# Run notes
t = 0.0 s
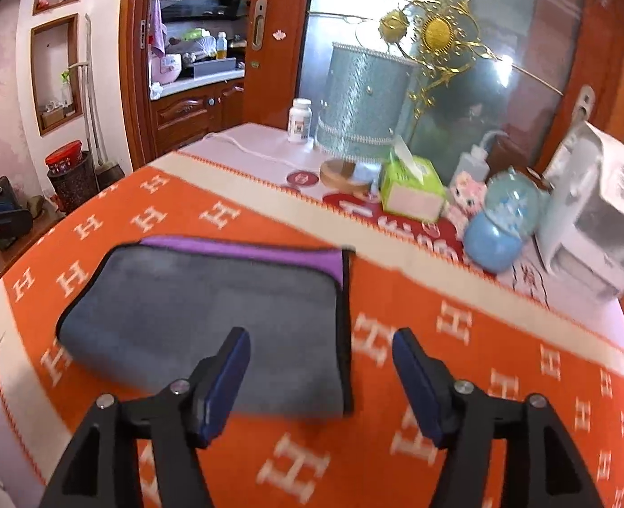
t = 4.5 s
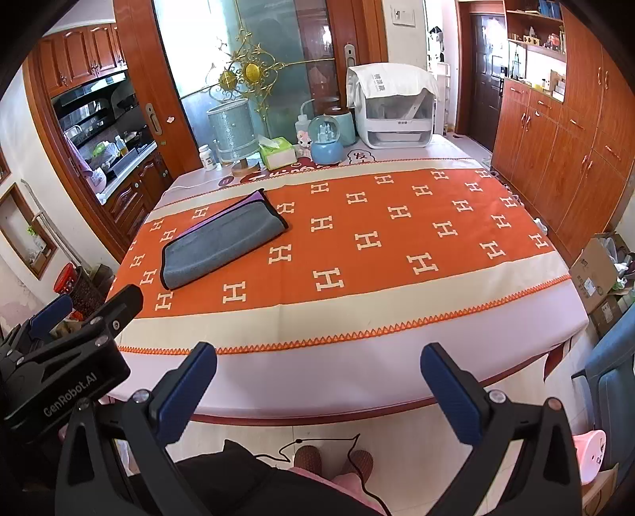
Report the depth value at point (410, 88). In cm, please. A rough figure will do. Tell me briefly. Around 54 cm.
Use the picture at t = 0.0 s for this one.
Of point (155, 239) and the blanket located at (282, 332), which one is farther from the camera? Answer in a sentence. Point (155, 239) is further.
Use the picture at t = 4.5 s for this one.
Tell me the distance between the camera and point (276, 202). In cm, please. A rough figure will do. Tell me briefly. 60 cm or so.
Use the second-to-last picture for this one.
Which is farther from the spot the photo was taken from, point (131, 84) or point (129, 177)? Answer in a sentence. Point (131, 84) lies farther out.
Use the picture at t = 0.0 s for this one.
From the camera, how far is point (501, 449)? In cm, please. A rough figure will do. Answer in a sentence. The camera is 18 cm from point (501, 449).
